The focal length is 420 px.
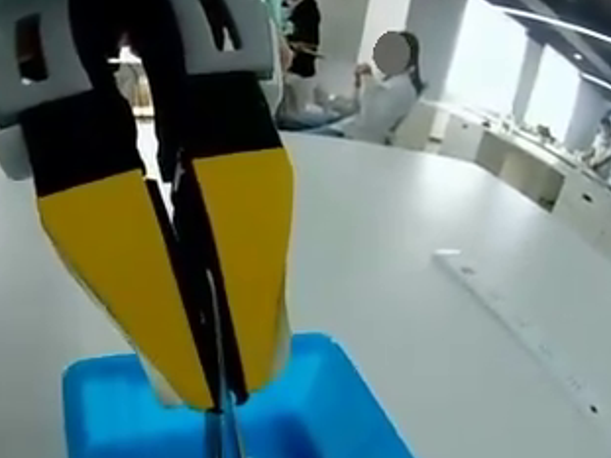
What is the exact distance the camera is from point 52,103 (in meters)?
0.07

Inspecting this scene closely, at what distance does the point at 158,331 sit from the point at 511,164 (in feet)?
10.86

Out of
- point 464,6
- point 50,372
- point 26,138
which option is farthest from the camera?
point 464,6

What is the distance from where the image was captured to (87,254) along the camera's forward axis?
6.5 centimetres

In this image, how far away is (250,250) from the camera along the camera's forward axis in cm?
7.7

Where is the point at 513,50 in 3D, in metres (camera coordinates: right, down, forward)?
(2.794, -2.468, 4.665)

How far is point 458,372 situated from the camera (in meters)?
0.28

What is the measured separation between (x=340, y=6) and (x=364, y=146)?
12.682 feet

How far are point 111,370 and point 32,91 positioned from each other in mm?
113

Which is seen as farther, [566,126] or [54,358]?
[566,126]

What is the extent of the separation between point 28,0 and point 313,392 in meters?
0.19

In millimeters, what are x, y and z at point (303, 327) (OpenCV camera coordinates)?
(-1, 66, 276)

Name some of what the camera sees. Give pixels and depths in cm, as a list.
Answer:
- white power strip [527, 339]: 34.4 cm

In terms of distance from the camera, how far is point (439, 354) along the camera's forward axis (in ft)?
0.94

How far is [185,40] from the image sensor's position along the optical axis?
8.8cm

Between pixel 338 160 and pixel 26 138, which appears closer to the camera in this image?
pixel 26 138

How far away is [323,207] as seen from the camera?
18.94 inches

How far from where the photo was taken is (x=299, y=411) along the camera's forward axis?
19.5 centimetres
